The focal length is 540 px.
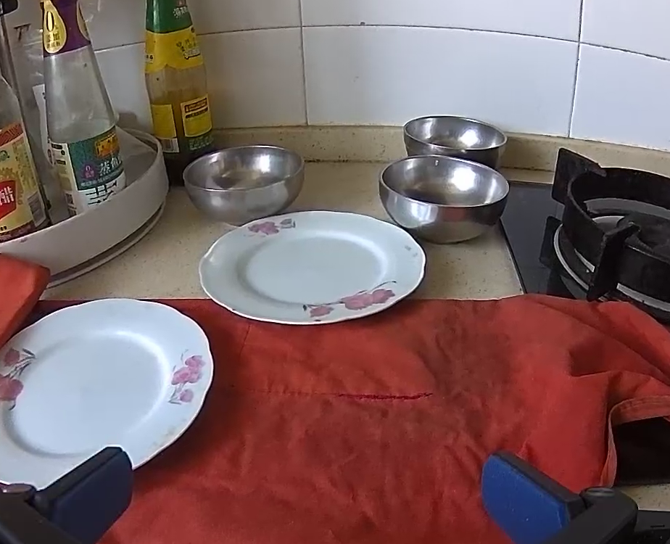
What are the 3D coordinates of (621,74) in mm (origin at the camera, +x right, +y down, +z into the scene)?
(354, -253, 577)

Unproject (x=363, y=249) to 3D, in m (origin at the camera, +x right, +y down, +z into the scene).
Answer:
(0.024, -0.019, 0.458)

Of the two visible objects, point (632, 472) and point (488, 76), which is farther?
point (488, 76)

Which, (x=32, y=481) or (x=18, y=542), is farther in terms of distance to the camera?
(x=32, y=481)

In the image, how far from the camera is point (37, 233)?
0.406 metres

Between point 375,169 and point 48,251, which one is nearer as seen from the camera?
point 48,251

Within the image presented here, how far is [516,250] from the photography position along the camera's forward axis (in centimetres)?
46.7

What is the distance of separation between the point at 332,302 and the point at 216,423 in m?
0.124

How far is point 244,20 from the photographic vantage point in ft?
1.907

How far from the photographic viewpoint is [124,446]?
0.278 metres

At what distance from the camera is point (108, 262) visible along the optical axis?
47.4 centimetres

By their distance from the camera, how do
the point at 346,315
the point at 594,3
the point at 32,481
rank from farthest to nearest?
1. the point at 594,3
2. the point at 346,315
3. the point at 32,481

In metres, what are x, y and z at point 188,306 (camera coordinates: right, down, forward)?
(-0.112, 0.025, 0.403)

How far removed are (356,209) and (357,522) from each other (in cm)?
34.9

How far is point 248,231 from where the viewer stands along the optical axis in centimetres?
47.6

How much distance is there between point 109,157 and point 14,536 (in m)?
0.427

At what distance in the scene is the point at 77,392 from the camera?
0.321 meters

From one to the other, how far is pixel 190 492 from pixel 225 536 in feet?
0.117

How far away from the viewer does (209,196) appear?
47.4cm

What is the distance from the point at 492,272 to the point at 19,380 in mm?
378

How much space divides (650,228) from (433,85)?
0.298 m

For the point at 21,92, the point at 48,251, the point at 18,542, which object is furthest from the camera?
the point at 21,92

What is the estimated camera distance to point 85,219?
0.433 metres
